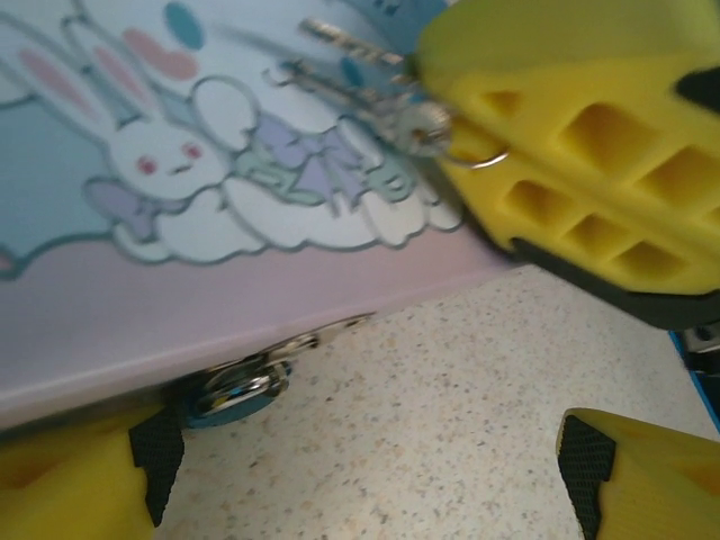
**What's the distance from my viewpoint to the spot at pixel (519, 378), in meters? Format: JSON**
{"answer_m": 0.230}

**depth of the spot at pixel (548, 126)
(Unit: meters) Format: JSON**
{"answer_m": 0.062}

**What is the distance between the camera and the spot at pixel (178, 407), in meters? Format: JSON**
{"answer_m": 0.105}

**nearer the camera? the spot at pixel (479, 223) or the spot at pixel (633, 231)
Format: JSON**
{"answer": "spot at pixel (633, 231)"}

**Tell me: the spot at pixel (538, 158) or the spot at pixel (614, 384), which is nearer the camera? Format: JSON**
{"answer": "spot at pixel (538, 158)"}

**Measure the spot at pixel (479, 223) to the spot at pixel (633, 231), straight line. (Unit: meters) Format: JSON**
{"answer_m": 0.030}

